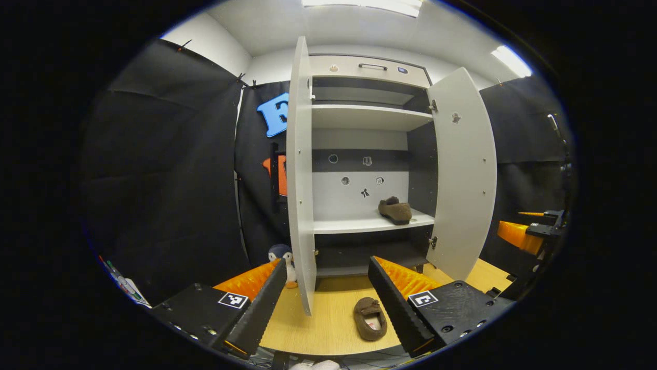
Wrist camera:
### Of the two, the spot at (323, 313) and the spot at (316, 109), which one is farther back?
The spot at (316, 109).

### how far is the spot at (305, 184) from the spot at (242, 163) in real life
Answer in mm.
956 millimetres.

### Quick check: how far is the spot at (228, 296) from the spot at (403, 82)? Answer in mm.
814 millimetres.

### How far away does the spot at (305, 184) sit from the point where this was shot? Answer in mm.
371 millimetres.

